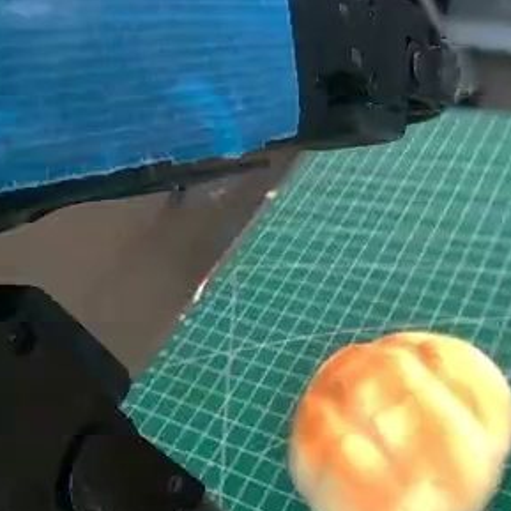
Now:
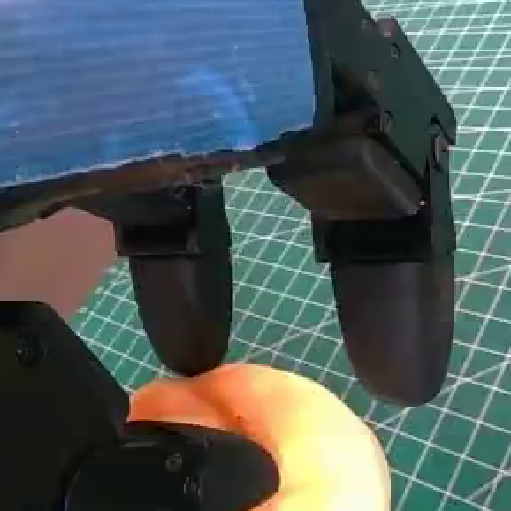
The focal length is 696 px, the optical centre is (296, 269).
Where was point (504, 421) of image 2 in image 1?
out of view
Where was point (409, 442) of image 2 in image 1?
hidden
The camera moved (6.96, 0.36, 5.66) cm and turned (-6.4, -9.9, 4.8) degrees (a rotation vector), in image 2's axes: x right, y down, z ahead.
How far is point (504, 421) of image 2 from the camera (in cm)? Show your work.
In image 1: out of view, so can't triangulate
Depth by eye ≈ 17.2 cm
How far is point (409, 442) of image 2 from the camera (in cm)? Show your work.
In image 1: hidden, so can't triangulate
Depth by eye ≈ 18.0 cm
